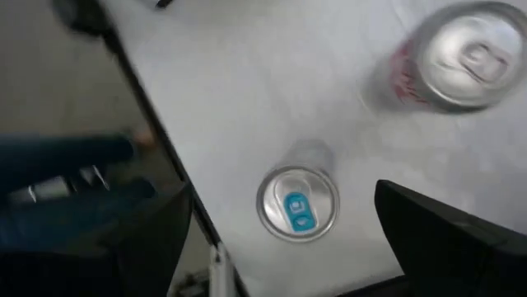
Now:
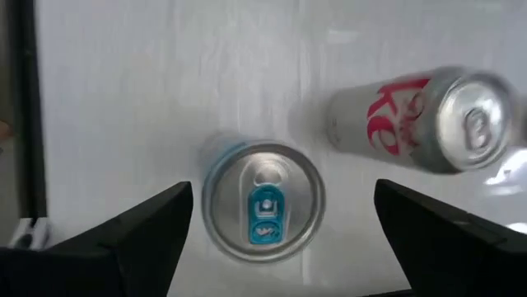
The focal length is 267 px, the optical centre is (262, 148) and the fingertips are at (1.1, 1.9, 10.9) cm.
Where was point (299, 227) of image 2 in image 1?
[327, 213]
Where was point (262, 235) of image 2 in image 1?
[301, 225]
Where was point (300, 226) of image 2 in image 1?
[327, 212]
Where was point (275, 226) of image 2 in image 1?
[307, 217]
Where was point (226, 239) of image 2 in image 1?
[282, 232]
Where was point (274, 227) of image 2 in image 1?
[306, 218]
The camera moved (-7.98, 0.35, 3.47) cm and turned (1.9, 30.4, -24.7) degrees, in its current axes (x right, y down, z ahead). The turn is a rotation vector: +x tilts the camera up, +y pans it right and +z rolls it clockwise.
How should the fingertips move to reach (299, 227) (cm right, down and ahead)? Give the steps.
Match in image 1: (327, 213)
Lens distortion: small
Without the rotation = (327, 213) rotated by (-1.9, -30.4, 24.7) degrees = (148, 216)
Shift in x = 148 - 299 = -151 px
Pixels from centre = 148 - 262 = -114 px
Depth = (focal length * move right - pixels from centre * move ahead) / shift = (267 * (-7.98) - (-114) * 3.47) / (-151) = (-2130.66 - (-395.58)) / (-151) = -1735.08 / (-151) = 11.5 cm
Right of the camera = (x - centre x) * depth / focal length = (299 - 262) * 11.5 / 267 = 1.6 cm
Down from the camera = (y - centre y) * depth / focal length = (227 - 148) * 11.5 / 267 = 3.4 cm
From the fingertips = (right, down, depth) - fingertips = (1.6, 3.4, 11.5) - (1.1, 1.9, 10.9) = (0.5, 1.5, 0.6) cm
Between the fingers? maybe
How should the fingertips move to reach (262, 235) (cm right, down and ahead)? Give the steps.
Match in image 1: (301, 225)
Lens distortion: small
Without the rotation = (301, 225) rotated by (-1.9, -30.4, 24.7) degrees = (114, 220)
Shift in x = 114 - 262 = -148 px
Pixels from centre = 114 - 262 = -148 px
Depth = (focal length * move right - pixels from centre * move ahead) / shift = (267 * (-7.98) - (-148) * 3.47) / (-148) = (-2130.66 - (-513.56)) / (-148) = -1617.1 / (-148) = 10.9 cm
Right of the camera = (x - centre x) * depth / focal length = (262 - 262) * 10.9 / 267 = 0.0 cm
Down from the camera = (y - centre y) * depth / focal length = (235 - 148) * 10.9 / 267 = 3.6 cm
From the fingertips = (right, down, depth) - fingertips = (0.0, 3.6, 10.9) - (1.1, 1.9, 10.9) = (-1.1, 1.7, 0.0) cm
Between the fingers? maybe
